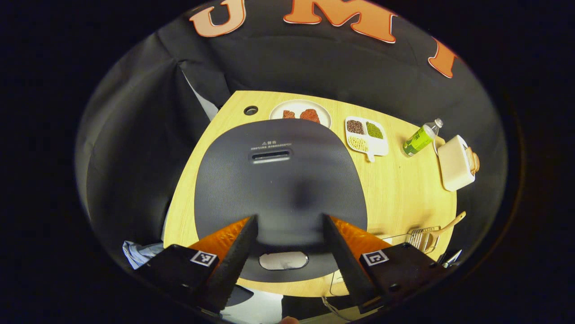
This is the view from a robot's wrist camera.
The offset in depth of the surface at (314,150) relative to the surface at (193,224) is -5.1 in.
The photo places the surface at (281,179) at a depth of 7.1 in.
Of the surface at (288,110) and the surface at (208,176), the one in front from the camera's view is the surface at (208,176).
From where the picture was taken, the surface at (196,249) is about 3.0 in away.
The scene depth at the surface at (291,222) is 6.1 in.
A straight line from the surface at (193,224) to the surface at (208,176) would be 11.8 in long.
